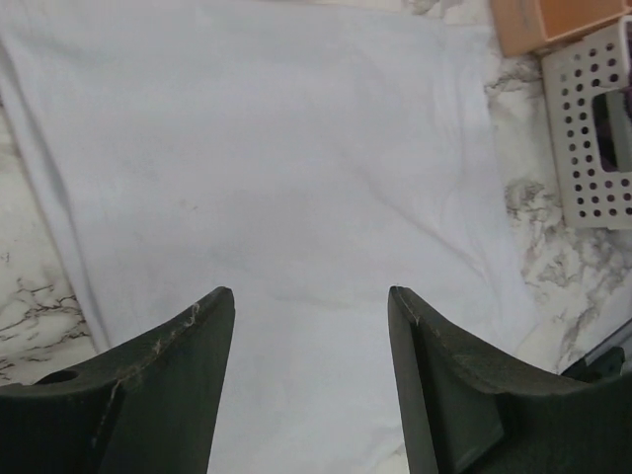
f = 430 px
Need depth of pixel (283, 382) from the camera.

Estimated at 263 millimeters.

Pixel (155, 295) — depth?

Somewhere near 223 millimeters.

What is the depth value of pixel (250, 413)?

I'd say 250 millimeters.

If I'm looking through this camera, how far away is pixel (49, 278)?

That's 199 millimeters.

